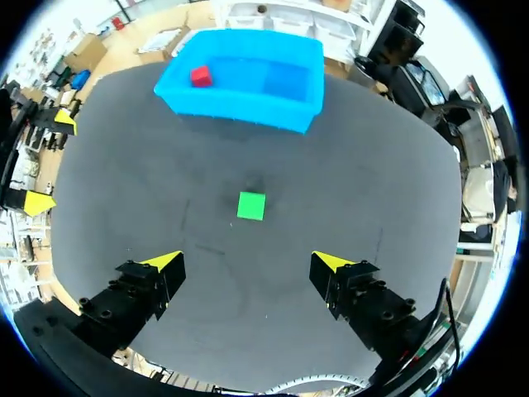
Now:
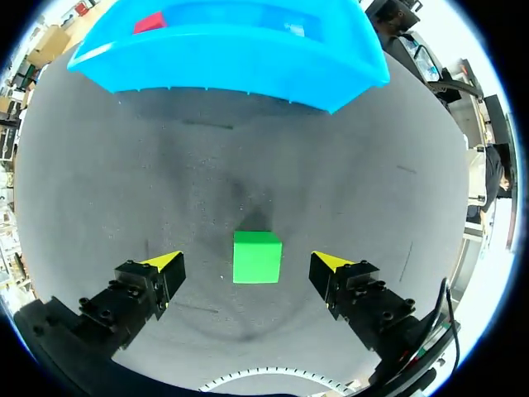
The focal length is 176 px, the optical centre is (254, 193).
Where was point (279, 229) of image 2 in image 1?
[268, 196]
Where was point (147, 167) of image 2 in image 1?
[197, 158]
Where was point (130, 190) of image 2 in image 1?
[184, 170]
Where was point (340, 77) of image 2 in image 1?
[297, 113]
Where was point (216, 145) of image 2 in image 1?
[237, 150]
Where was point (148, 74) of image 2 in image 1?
[202, 107]
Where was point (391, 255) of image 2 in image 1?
[356, 231]
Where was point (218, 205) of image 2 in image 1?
[235, 180]
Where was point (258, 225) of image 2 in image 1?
[256, 193]
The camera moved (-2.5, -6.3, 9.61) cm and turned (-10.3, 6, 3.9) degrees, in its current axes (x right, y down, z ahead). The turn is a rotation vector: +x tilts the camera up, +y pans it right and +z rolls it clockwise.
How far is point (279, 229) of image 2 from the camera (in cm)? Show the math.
In image 1: (268, 196)
Lens distortion: small
With the camera's turn undone = (268, 196) rotated by (10.3, -6, -3.9) degrees = (249, 164)
Parallax in y = 164 - 229 = -65 px
Pixels from centre = 164 - 193 = -29 px
Depth = (focal length * move down - pixels from centre * move ahead) / parallax = (176 * (-6.3) - (-29) * 9.61) / (-65) = (-1108.8 - (-278.69)) / (-65) = -830.11 / (-65) = 12.8 cm
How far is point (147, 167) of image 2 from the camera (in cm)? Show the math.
In image 1: (197, 158)
Lens distortion: too large to triangulate
Estimated depth: about 11.6 cm
